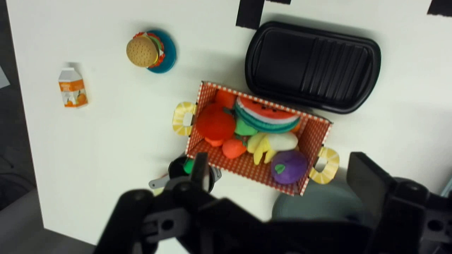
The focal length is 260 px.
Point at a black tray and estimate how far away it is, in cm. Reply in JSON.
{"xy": [282, 56], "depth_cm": 55.2}
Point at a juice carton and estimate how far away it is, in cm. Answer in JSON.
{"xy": [73, 88], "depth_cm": 66.3}
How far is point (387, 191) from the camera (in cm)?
12.1
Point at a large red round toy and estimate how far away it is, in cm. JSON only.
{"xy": [216, 121], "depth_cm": 51.7}
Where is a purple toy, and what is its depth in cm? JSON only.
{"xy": [290, 167], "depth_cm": 51.8}
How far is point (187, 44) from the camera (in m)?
0.596
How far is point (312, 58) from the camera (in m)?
0.538
